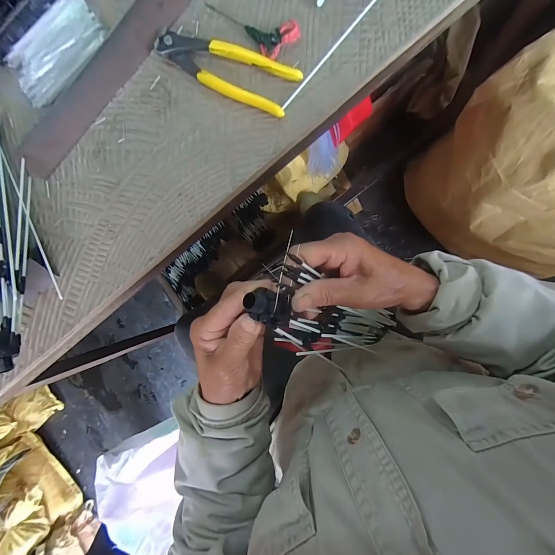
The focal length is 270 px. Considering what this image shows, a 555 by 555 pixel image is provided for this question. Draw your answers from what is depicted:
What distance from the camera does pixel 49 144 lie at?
327 mm

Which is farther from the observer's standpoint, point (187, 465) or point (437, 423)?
point (187, 465)

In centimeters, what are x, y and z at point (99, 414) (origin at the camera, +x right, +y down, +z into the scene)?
(-83.0, 64.0, 127.8)

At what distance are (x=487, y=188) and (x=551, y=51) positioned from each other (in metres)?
0.22

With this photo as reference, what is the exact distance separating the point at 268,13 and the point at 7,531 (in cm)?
177.4

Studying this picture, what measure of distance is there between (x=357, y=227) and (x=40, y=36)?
511 millimetres

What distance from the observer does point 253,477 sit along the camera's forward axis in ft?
0.86

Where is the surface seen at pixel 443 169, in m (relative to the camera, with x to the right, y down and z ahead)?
(0.420, -0.273, 0.694)

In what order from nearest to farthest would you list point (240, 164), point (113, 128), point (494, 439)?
point (494, 439) → point (240, 164) → point (113, 128)

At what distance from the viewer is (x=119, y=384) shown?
1.23m

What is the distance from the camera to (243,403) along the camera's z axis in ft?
0.83

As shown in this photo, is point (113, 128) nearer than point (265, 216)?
Yes

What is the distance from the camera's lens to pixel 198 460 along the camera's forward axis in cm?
24.5

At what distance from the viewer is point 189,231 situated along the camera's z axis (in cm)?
30.6

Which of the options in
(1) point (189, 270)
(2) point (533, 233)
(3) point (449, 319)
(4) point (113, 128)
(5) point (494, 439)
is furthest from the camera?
(1) point (189, 270)

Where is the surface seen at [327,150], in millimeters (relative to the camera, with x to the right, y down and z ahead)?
(131, -331, 718)

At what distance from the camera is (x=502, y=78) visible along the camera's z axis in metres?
0.49

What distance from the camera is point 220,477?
9.59 inches

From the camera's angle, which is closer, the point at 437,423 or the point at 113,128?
the point at 437,423

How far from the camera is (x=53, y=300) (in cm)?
33.3

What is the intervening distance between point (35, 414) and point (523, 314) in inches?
68.63

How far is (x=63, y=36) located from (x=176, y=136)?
19.2 cm

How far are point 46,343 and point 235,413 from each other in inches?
10.41
